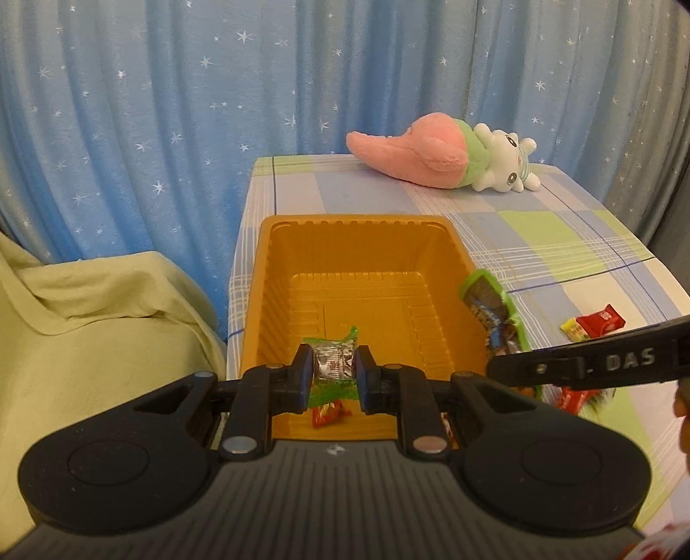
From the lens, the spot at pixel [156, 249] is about 77.2 centimeters away.
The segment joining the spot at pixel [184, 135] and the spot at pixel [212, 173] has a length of 12.0 centimeters.
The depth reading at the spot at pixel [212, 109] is 58.3 centimeters.
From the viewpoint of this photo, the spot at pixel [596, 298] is 37.4 centimeters away.
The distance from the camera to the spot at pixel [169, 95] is 53.3 centimeters.
